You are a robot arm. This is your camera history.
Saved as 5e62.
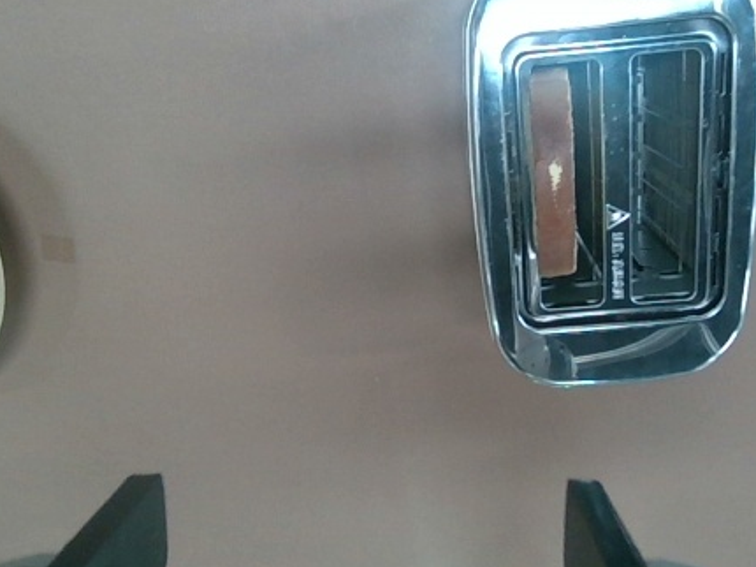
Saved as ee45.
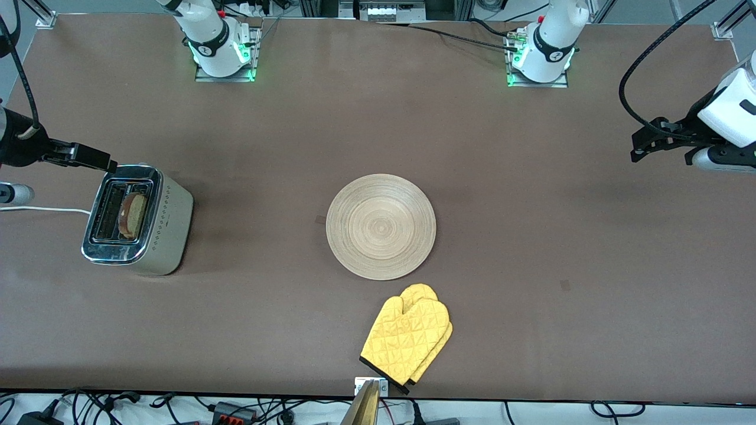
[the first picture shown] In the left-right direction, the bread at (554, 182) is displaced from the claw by 7.8 cm to the right.
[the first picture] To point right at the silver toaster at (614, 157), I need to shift 12.0 cm to the right and 8.4 cm up.
